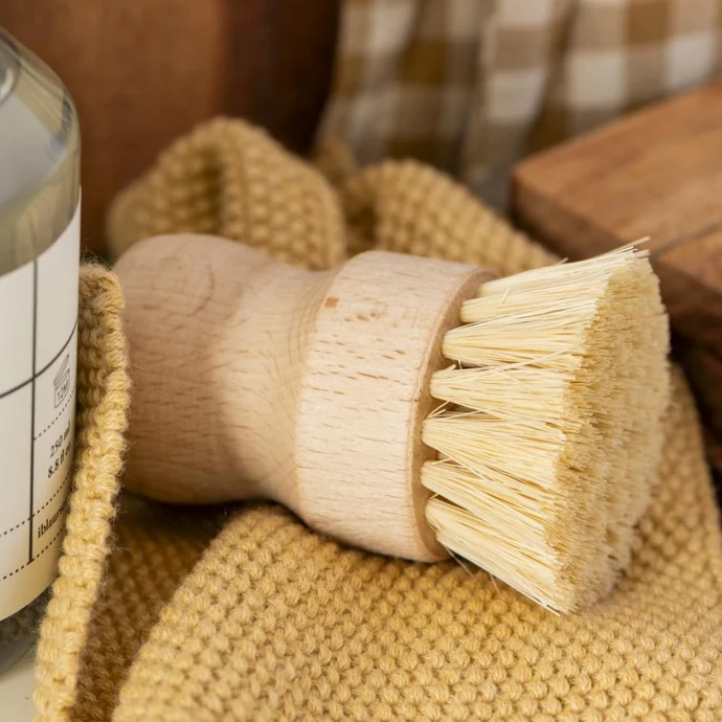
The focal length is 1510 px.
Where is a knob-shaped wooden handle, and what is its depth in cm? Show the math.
Position in the image: (289, 383)
Edges: (126, 320), (433, 452)
Size in pixels = √((433 − 126)² + (452 − 320)²) = 334 px
Real size ≈ 5.7 cm
Depth = focal length × real size ÷ size in pixels = 1510 × 5.7 ÷ 334 = 25.8 cm
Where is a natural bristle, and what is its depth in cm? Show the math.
Position in the image: (550, 425)
Edges: (519, 588), (585, 262)
Size in pixels = √((585 − 519)² + (588 − 262)²) = 333 px
Real size ≈ 5.5 cm
Depth = focal length × real size ÷ size in pixels = 1510 × 5.5 ÷ 333 = 24.9 cm
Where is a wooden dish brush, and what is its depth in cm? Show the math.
Position in the image: (405, 403)
Edges: (133, 353), (656, 445)
Size in pixels = √((656 − 133)² + (445 − 353)²) = 531 px
Real size ≈ 8.8 cm
Depth = focal length × real size ÷ size in pixels = 1510 × 8.8 ÷ 531 = 25.0 cm
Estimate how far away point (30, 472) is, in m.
0.230
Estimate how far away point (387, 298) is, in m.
0.251
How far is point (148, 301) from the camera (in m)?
0.266
